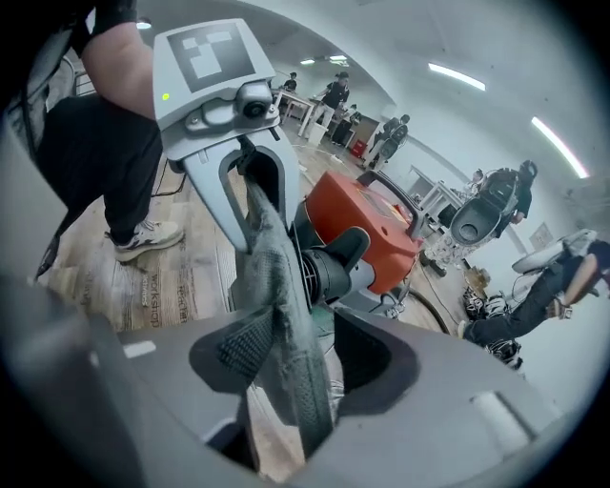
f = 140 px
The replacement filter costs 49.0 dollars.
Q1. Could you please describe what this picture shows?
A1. A fisheye view of a busy indoor workspace shows gripper jaws in the foreground, a second gripper with a patterned marker holding greyish fabric-like material, a red-orange machine, and several people in the background.

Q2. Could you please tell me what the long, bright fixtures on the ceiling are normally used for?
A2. They are normally used to light up a room.

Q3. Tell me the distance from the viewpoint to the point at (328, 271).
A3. 148mm

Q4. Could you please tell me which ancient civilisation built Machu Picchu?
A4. Machu Picchu was built by the Inca, although their empire dates from the 15th century rather than ancient times.

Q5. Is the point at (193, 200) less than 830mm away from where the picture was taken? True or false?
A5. true

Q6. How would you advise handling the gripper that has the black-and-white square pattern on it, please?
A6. Hold it steadily by its body, and avoid knocking its lens or covering the pattern.

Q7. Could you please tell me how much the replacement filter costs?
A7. The replacement filter costs 49.0 dollars.

